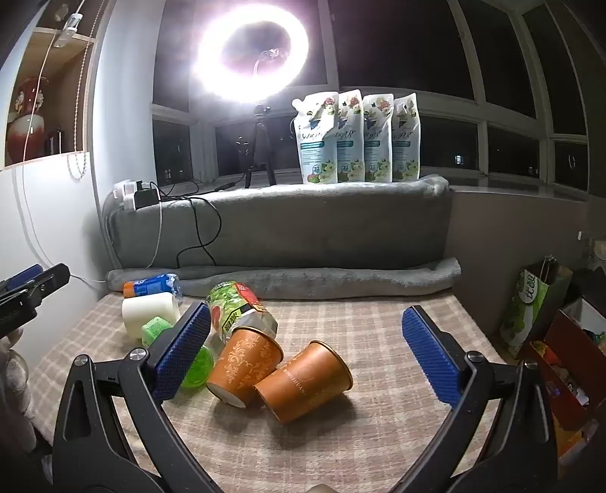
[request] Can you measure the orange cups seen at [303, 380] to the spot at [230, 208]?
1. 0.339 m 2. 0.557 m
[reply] 1
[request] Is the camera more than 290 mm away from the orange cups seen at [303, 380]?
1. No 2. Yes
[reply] 1
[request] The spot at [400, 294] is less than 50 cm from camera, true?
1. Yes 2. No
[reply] 1
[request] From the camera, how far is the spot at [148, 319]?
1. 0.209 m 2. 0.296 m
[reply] 2
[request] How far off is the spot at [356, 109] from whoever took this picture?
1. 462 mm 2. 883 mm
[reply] 1
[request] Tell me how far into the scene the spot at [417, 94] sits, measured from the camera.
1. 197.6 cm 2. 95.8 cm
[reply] 2
